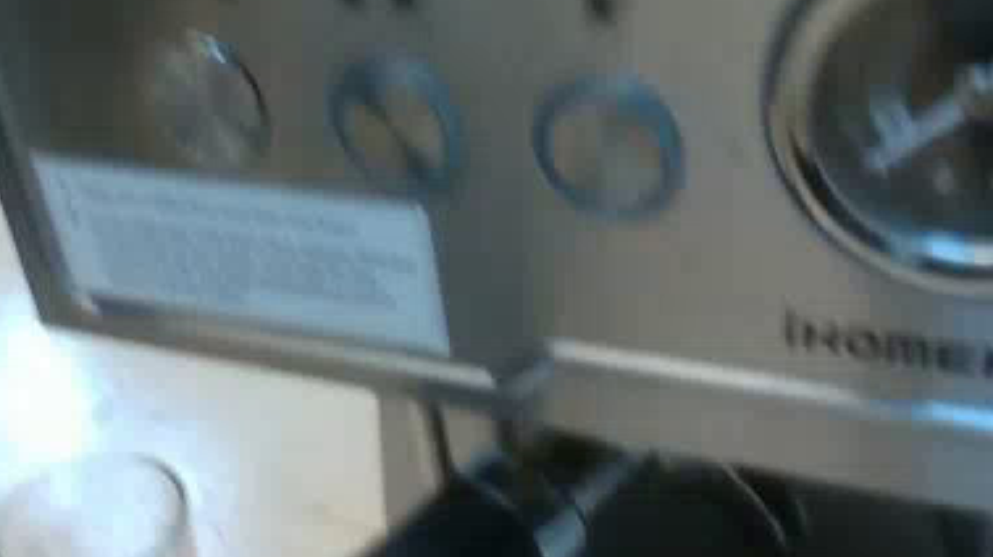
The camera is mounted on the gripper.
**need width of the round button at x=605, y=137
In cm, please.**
approx. 1.9 cm

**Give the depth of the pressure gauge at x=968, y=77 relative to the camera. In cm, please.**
approx. 18.2 cm

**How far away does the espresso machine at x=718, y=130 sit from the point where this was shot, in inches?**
approx. 7.7 in

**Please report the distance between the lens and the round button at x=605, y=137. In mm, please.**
approx. 204 mm

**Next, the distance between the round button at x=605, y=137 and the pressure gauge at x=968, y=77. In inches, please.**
approx. 1.7 in

